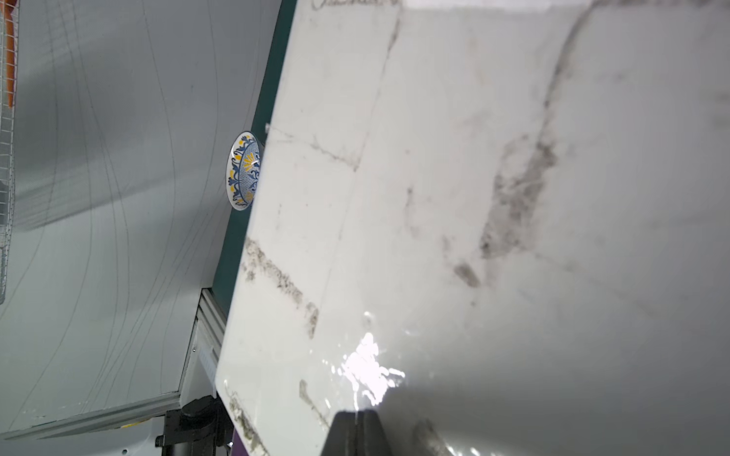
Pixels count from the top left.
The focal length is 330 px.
Input: Estimate the depth separation of pixel [171, 290] relative to pixel [303, 318].
Output: Along the optical axis, pixel [171, 290] is offset behind pixel [303, 318] by 55.6 cm.
Input: depth of pixel [351, 271]
Output: Pixel [351, 271] has a depth from the camera of 11.1 cm.
Input: How far back from the lens is pixel [99, 260]?
Output: Looking through the camera, pixel [99, 260] is about 57.3 cm away.
Input: How far from the camera would you say pixel [601, 387] is?
Output: The camera sees pixel [601, 387] at a depth of 6.8 cm.
Input: Work out how far pixel [351, 271] is from pixel [601, 387].
Output: The straight-line distance between pixel [351, 271] and pixel [601, 387] is 7.0 cm.
Input: Work out how far pixel [273, 208] is from the camera's viewpoint.
Output: The camera depth at pixel [273, 208] is 14.1 cm.
